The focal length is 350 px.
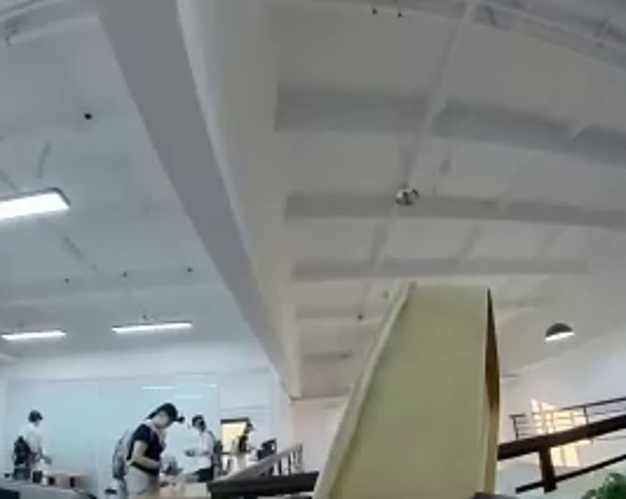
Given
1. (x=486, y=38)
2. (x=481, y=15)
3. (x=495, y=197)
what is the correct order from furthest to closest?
(x=495, y=197)
(x=486, y=38)
(x=481, y=15)

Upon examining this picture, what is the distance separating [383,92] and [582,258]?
17.583ft

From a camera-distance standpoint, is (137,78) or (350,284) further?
(350,284)

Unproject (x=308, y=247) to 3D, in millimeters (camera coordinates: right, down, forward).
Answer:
(-71, -37, 5167)

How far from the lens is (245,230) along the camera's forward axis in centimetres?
196.3

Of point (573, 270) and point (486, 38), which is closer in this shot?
point (486, 38)

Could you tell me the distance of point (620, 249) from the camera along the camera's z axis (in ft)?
15.519

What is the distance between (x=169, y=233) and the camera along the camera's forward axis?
4603 millimetres

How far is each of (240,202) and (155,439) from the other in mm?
2541

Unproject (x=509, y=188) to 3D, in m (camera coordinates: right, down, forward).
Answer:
(2.410, -0.847, 4.014)

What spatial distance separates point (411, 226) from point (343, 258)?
1274 millimetres

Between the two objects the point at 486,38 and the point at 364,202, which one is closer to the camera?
the point at 486,38

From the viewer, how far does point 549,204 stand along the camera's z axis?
429.8 centimetres

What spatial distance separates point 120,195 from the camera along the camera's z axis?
3.861 metres

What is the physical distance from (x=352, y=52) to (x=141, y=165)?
224.1cm

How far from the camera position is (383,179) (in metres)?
3.951

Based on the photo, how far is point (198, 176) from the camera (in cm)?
146.5

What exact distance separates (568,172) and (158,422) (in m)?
5.305

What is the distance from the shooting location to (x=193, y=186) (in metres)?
1.511

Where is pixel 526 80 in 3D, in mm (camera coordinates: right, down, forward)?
(1713, -1518, 2590)

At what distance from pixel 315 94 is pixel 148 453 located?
344.6cm

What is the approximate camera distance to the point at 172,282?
5527mm

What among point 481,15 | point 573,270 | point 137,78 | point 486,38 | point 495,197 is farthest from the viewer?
point 573,270
